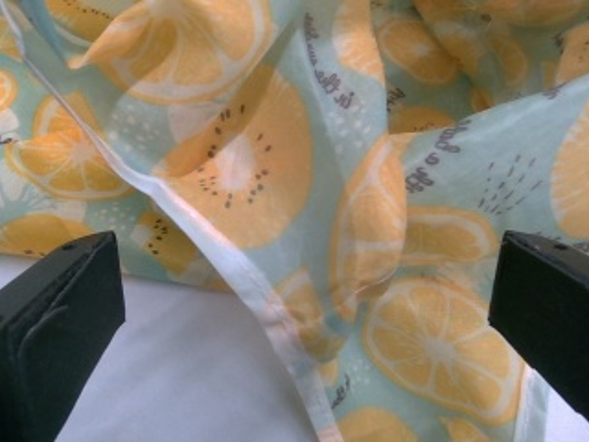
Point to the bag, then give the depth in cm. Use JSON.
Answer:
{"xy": [319, 185], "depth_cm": 7.2}

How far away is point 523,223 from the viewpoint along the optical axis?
0.259 ft

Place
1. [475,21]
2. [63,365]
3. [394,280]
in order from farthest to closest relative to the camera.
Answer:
[475,21], [394,280], [63,365]

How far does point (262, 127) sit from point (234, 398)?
0.10m

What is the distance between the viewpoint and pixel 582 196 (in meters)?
0.08

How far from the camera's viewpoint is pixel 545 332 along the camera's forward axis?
0.07 metres

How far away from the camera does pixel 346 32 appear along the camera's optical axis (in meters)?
0.07

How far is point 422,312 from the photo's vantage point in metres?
0.11

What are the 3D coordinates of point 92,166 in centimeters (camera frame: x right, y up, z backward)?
(-7.3, 2.0, -13.9)

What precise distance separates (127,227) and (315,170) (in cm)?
8.8

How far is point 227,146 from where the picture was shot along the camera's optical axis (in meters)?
0.08

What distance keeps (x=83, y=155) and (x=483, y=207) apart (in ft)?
0.42

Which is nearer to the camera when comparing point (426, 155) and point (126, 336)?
point (426, 155)

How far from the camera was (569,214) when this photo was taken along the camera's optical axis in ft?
0.26

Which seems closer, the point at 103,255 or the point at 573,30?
the point at 103,255

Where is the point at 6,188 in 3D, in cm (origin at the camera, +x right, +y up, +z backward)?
(-9.4, 1.1, -12.2)

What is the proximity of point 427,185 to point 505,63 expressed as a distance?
100 mm

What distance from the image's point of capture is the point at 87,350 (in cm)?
7.2
